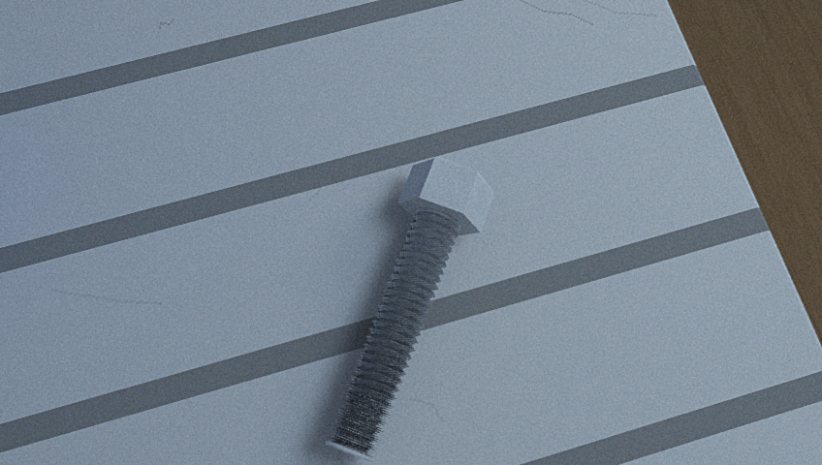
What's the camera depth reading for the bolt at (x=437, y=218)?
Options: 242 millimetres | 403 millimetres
242 millimetres
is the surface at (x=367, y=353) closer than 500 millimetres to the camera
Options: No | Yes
Yes
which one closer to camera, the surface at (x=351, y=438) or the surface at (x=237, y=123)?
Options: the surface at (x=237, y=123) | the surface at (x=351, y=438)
the surface at (x=351, y=438)
